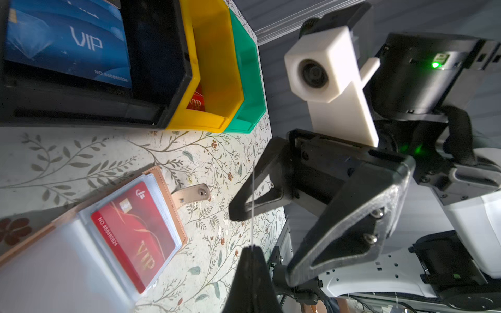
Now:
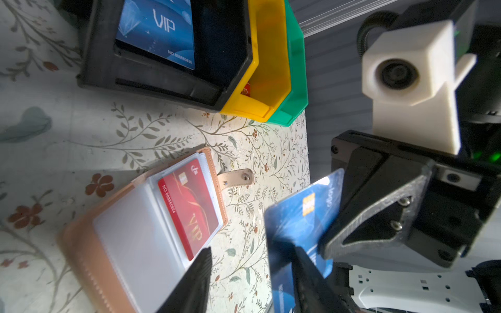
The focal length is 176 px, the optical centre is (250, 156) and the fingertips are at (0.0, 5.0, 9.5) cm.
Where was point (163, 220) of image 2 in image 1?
[102, 256]
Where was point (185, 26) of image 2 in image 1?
[117, 43]
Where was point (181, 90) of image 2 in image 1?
[112, 113]
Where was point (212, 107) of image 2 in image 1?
[155, 126]
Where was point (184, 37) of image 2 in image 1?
[116, 54]
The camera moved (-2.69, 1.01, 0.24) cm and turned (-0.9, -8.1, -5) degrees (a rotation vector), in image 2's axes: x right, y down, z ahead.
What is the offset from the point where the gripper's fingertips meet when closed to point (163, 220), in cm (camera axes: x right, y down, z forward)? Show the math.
Match in image 1: (102, 256)
Lens distortion: small
With the camera's turn undone = (102, 256) rotated by (0.9, 8.1, 5) degrees = (134, 232)
Parallax in x = 134 − 163 = -29 px
Pixels from centre = 134 − 250 = -116 px
Depth = (focal length × move right − pixels from centre × move ahead) ÷ parallax = (176 × (-2.69) − (-116) × 0.24) ÷ (-29) = (-473.44 − (-27.84)) ÷ (-29) = -445.6 ÷ (-29) = 15.4 cm
Right of the camera ≈ -7.6 cm
Down from the camera ≈ 5.2 cm
From the fingertips = (right, down, depth) − fingertips = (-7.6, 5.2, 15.4) − (0.0, 5.0, 9.5) = (-7.6, 0.2, 5.9) cm
Would the fingertips close on that exact spot? no
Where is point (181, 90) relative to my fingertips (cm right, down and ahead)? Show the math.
Match in image 1: (112, 113)
Lens distortion: small
With the camera's turn undone = (112, 113) rotated by (0.9, 8.1, 5) degrees = (152, 104)
Parallax in x = 152 − 181 = -29 px
Pixels from centre = 152 − 250 = -98 px
Depth = (focal length × move right − pixels from centre × move ahead) ÷ parallax = (176 × (-2.69) − (-98) × 0.24) ÷ (-29) = (-473.44 − (-23.52)) ÷ (-29) = -449.92 ÷ (-29) = 15.5 cm
Right of the camera ≈ -6.1 cm
Down from the camera ≈ -5.5 cm
From the fingertips = (right, down, depth) − fingertips = (-6.1, -5.5, 15.5) − (0.0, 5.0, 9.5) = (-6.1, -10.5, 6.0) cm
Would the fingertips close on that exact spot? no
